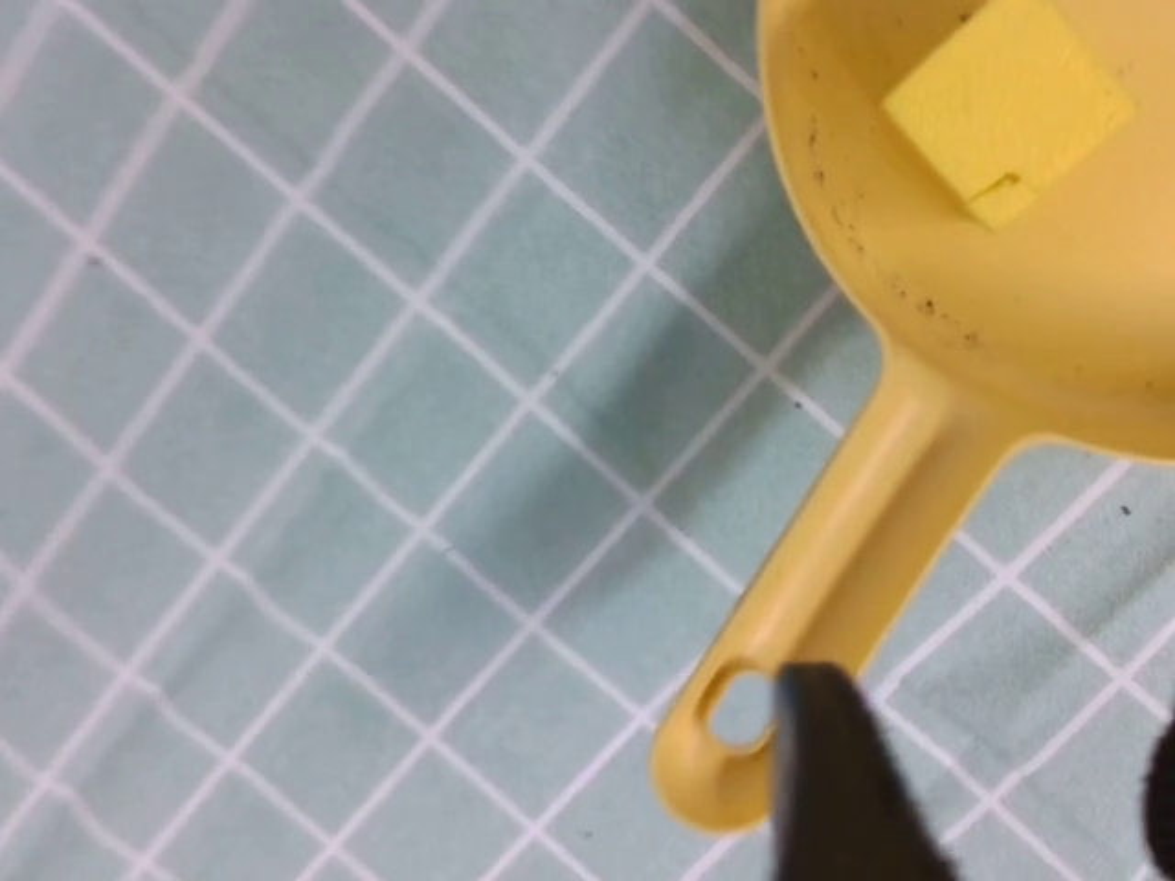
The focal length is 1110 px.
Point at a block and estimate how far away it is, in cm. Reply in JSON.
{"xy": [1007, 101], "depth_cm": 26.4}
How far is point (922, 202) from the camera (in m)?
0.273
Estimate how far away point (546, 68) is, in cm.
30.3
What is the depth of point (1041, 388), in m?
0.264
